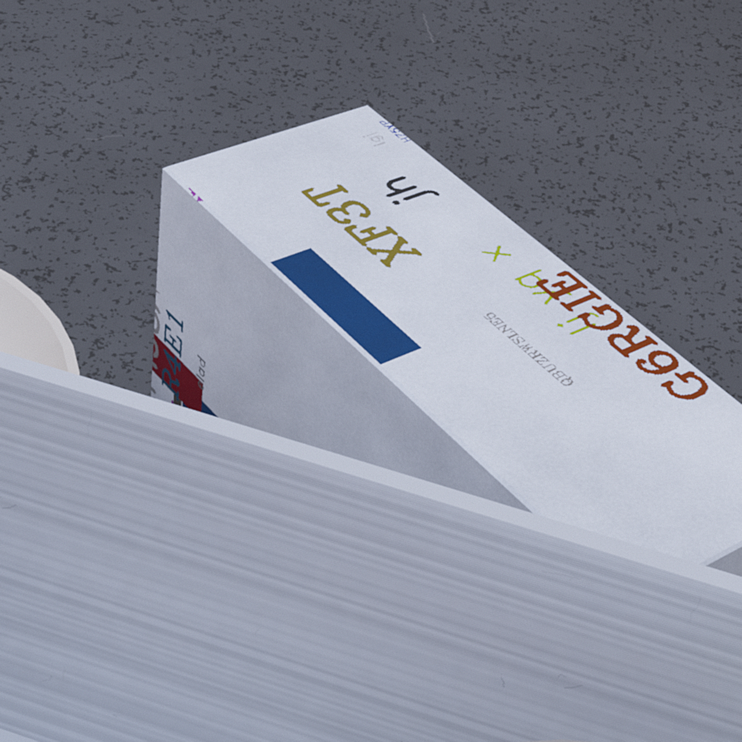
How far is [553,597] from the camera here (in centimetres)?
36.7

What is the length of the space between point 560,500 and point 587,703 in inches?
1.69

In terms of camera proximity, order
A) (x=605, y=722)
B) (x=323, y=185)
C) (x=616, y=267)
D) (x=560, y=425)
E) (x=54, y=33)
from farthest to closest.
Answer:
(x=54, y=33)
(x=616, y=267)
(x=323, y=185)
(x=560, y=425)
(x=605, y=722)

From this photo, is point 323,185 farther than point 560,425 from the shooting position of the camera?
Yes

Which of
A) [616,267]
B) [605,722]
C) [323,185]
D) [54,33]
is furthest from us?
[54,33]

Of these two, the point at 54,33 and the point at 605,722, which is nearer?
the point at 605,722

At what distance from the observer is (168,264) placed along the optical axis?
19.11 inches

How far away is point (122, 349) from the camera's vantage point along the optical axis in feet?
1.877

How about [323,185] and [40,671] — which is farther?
[323,185]

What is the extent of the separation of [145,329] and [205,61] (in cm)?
16.7

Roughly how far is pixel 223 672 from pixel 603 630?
9.3 centimetres

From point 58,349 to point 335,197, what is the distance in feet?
0.324

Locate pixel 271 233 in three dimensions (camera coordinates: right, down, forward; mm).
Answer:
(-24, -34, 454)

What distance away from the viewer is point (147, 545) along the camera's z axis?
39.5 centimetres

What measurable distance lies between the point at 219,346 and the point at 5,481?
95 mm

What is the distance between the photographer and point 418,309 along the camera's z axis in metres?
0.437

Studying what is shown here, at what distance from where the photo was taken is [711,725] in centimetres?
37.5

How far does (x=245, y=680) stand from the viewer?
16.21 inches

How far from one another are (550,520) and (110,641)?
11.5 cm

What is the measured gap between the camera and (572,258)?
63.8 cm

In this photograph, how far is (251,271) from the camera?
1.481 feet

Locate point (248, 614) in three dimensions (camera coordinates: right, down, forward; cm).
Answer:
(-2.7, 5.3, 39.8)

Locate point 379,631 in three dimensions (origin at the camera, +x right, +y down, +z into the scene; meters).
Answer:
(0.002, 0.055, 0.389)
